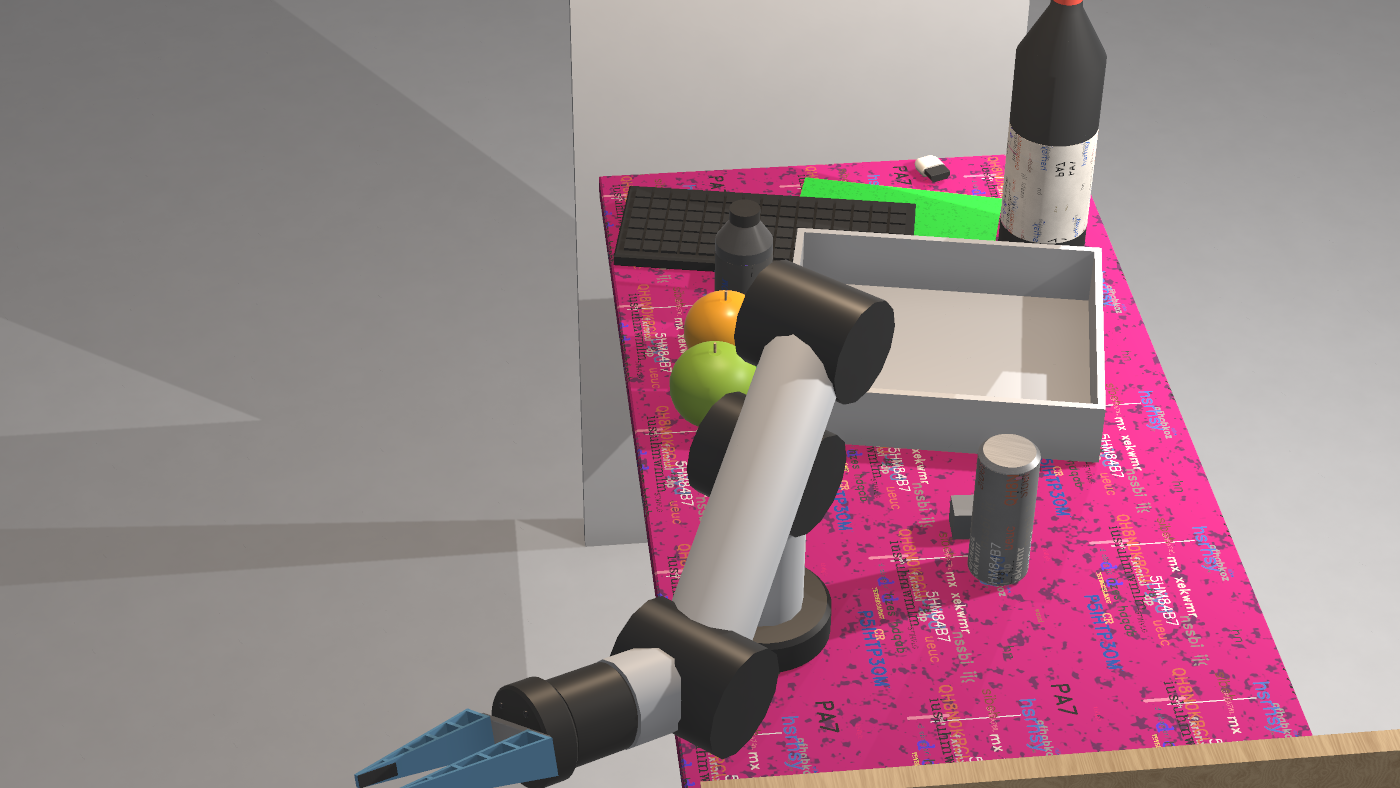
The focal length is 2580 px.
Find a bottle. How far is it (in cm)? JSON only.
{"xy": [742, 248], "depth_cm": 248.5}
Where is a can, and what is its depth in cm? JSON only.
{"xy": [1003, 509], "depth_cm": 218.3}
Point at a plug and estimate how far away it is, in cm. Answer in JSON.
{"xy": [932, 168], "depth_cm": 274.5}
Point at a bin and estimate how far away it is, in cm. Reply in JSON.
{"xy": [974, 341], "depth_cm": 251.2}
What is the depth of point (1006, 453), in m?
2.174
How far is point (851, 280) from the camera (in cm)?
258.3
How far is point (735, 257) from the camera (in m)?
2.489
